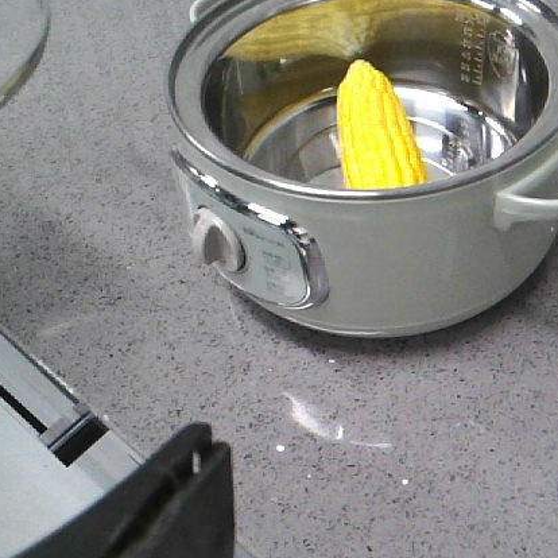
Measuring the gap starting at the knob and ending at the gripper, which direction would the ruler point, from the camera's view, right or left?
right
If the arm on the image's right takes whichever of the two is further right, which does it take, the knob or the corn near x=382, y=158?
the corn
